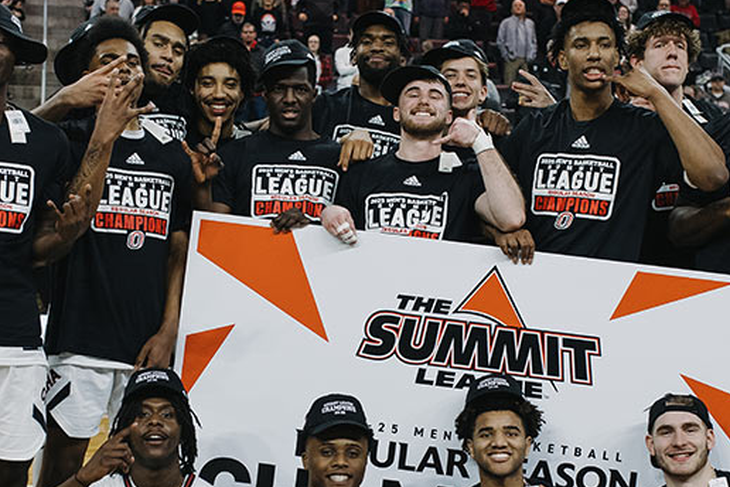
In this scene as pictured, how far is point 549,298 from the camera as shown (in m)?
5.50

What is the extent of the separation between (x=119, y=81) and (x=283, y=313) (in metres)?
1.13

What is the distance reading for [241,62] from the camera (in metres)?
5.88

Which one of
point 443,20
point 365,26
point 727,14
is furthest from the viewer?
point 727,14

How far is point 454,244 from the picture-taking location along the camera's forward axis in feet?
18.2

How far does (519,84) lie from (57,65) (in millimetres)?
1948

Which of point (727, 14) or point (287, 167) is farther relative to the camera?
point (727, 14)

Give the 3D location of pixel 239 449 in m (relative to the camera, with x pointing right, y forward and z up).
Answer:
(-0.48, 5.57, -0.79)

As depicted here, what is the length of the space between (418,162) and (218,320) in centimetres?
98

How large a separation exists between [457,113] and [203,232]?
3.57 ft

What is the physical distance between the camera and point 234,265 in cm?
567

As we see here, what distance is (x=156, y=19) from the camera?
5.74 m

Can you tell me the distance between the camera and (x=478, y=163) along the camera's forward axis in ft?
18.2

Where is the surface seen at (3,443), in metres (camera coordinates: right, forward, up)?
(-1.26, 5.09, -0.70)

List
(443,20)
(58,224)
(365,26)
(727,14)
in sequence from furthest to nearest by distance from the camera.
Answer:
(727,14)
(443,20)
(365,26)
(58,224)

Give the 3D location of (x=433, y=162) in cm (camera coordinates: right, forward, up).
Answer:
(27, 568, 31)

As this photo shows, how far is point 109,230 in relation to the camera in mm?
5441

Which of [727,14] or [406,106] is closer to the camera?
[406,106]

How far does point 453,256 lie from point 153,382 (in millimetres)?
1344

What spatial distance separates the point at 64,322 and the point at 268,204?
0.94 metres

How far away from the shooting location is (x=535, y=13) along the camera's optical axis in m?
19.0

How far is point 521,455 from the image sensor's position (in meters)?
4.88

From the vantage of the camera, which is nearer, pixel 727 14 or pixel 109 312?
pixel 109 312
